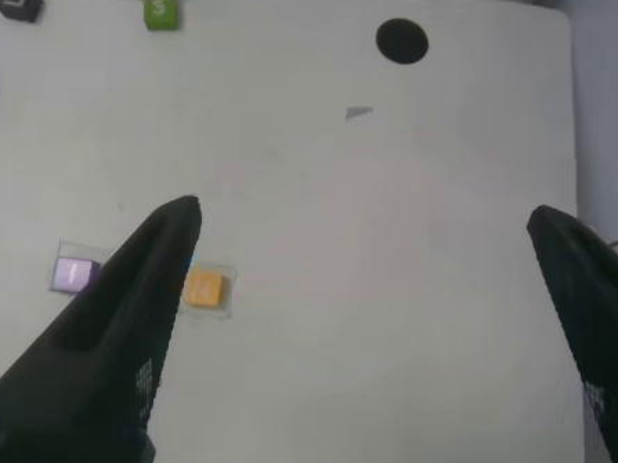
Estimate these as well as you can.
Need depth of pixel (166, 83) from the camera. Roughly is fine. -> Around 460 mm
Need depth of pixel (253, 434) from the camera. Roughly is fine. -> Around 383 mm
Need depth of pixel (296, 369) from the camera. Roughly is fine. -> Around 398 mm
Need depth of pixel (214, 263) from the camera. Roughly is fine. -> Around 418 mm
